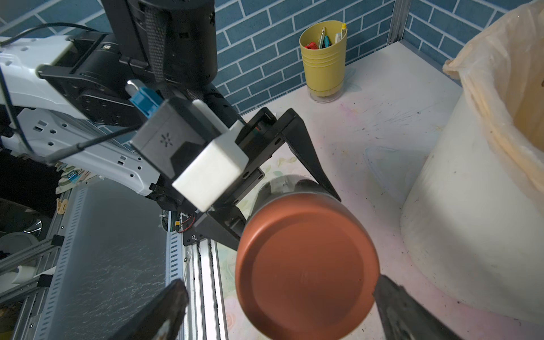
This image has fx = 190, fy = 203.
<question>Operator check: the reddish-brown lid left or right of TCP?</question>
<answer>right</answer>
<question>From the tips of the fingers, how far forward along the approach axis is the reddish-brown lid in inches?</question>
<answer>0.3 in</answer>
